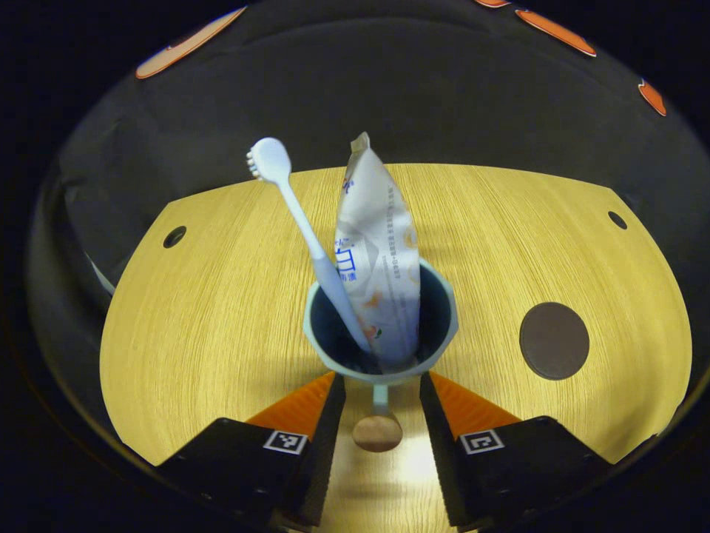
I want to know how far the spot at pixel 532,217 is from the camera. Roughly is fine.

27 centimeters

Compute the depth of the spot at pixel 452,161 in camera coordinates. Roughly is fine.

39 centimeters

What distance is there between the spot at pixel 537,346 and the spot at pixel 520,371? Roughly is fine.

3 centimeters

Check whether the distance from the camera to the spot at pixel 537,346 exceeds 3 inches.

yep

